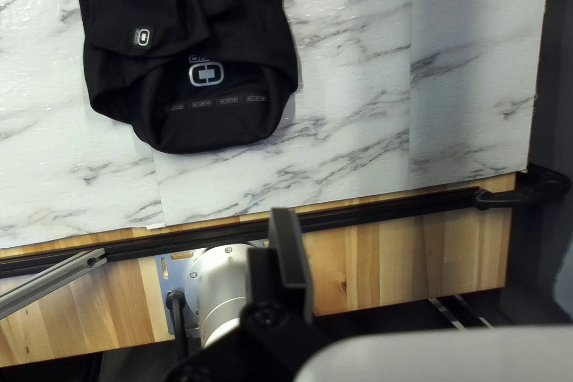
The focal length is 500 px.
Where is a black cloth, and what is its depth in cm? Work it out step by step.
Location: (187, 55)
Edges: (84, 61), (292, 38)
Size in the image = sqrt((292 - 84)^2 + (61 - 38)^2) = 209 px
Actual size ≈ 21.6 cm
Depth = focal length * actual size / size in the image = 500 * 21.6 / 209 = 51.7 cm
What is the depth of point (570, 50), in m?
0.574
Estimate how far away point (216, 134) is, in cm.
55.2
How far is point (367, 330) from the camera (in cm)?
75.1
